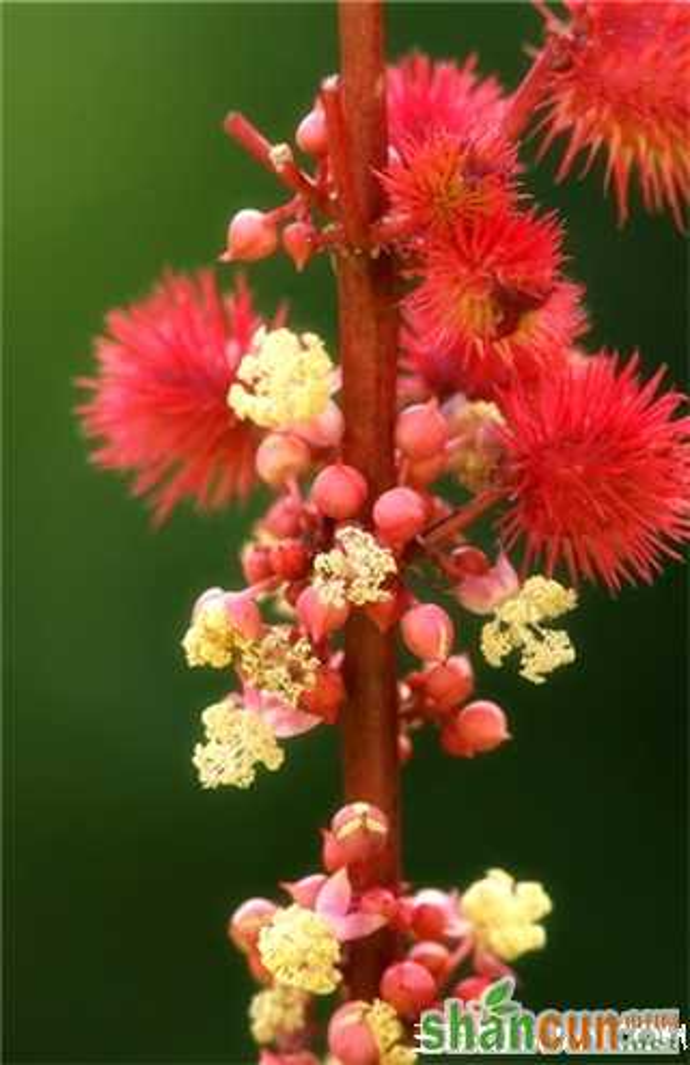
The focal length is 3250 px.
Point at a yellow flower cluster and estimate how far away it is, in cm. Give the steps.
Pixel: (531, 630)
Edges: (501, 665), (555, 581)
Apparent size = √((555 − 501)² + (665 − 581)²) = 100 px
True size ≈ 1.1 cm
Depth = focal length × true size / apparent size = 3250 × 1.1 / 100 = 35.8 cm
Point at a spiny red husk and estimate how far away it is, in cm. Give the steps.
Pixel: (175, 393)
Edges: (164, 518), (180, 274)
Apparent size = √((180 − 164)² + (518 − 274)²) = 245 px
True size ≈ 2.8 cm
Depth = focal length × true size / apparent size = 3250 × 2.8 / 245 = 37.1 cm
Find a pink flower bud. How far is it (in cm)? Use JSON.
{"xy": [475, 729], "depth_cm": 35.8}
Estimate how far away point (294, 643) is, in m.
0.34
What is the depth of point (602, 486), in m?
0.34
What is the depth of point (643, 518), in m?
0.34
